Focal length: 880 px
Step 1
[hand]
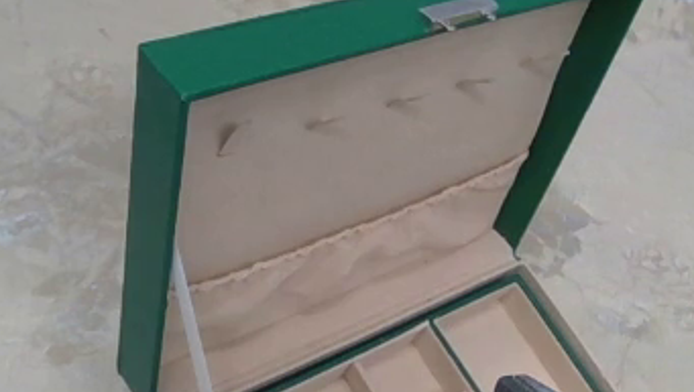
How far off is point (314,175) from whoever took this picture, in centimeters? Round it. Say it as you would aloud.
Thirty-five centimetres
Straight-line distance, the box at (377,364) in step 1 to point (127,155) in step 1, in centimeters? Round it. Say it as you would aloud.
Nineteen centimetres
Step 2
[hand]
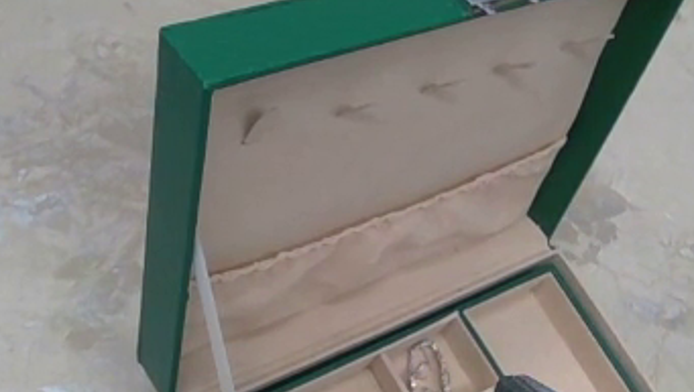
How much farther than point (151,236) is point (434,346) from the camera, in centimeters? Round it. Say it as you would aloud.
Twelve centimetres
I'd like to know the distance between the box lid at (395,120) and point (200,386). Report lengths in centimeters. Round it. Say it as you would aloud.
Fourteen centimetres
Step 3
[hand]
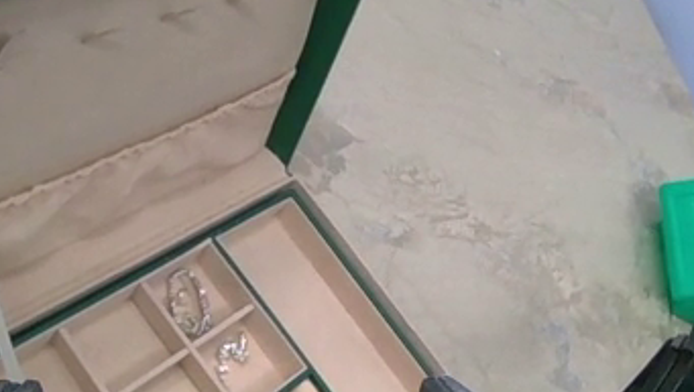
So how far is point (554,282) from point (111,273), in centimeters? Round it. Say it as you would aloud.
Thirty-nine centimetres
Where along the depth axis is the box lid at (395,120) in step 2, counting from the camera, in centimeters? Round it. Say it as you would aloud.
Thirty-four centimetres
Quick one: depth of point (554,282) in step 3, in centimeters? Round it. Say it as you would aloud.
Sixty-eight centimetres
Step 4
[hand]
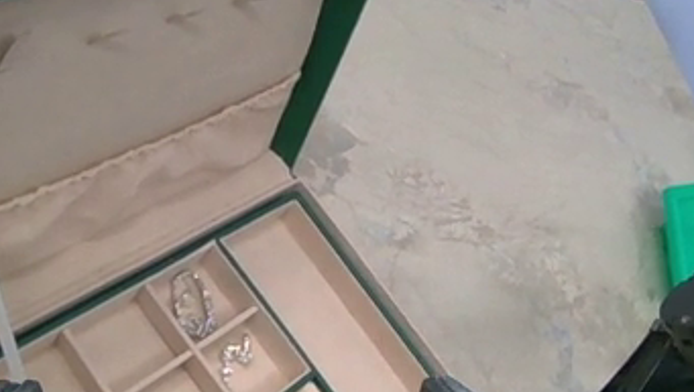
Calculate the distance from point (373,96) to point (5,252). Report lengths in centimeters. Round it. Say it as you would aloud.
Thirty-eight centimetres
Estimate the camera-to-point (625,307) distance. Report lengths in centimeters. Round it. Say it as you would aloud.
Seventy-one centimetres
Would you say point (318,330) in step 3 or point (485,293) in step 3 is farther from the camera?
Point (485,293) in step 3
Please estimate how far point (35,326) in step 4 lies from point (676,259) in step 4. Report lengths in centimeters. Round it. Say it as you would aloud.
Fifty-five centimetres
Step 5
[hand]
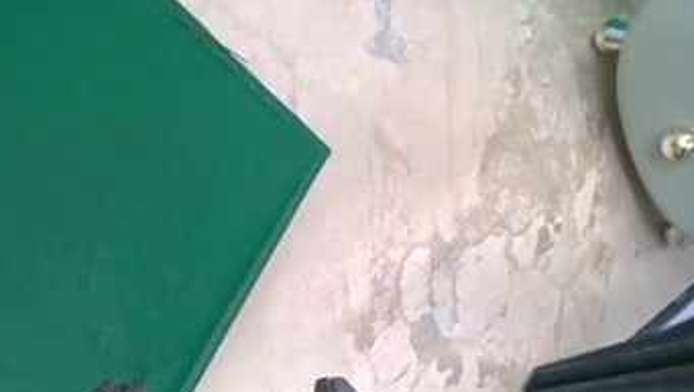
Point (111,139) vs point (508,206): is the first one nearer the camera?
Yes
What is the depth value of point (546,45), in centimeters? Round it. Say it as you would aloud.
Sixty-one centimetres
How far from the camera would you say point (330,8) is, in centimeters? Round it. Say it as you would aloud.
Forty-nine centimetres
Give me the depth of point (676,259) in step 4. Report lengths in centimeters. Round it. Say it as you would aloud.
Seventy-four centimetres
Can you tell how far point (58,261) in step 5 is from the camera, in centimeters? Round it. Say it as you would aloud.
Twenty-seven centimetres
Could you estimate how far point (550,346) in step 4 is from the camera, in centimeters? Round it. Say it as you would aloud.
Sixty-three centimetres
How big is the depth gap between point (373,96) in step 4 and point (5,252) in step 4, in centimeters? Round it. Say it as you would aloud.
Thirty-three centimetres
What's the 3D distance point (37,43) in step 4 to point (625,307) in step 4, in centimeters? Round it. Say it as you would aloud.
Fifty-four centimetres
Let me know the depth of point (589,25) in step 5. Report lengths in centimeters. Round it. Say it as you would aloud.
Sixty-five centimetres
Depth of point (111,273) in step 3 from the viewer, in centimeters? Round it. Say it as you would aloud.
Forty centimetres
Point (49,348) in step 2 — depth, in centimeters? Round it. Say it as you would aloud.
Forty-one centimetres
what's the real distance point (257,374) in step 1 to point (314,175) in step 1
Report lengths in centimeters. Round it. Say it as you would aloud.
Ten centimetres
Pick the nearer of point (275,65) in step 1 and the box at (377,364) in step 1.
Point (275,65) in step 1
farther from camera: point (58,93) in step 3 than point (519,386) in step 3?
No
